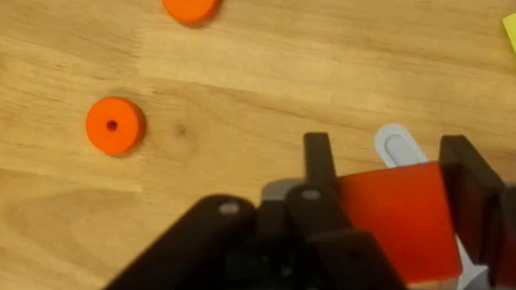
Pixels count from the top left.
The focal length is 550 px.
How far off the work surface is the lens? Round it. 34 cm
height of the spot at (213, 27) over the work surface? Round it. 0 cm
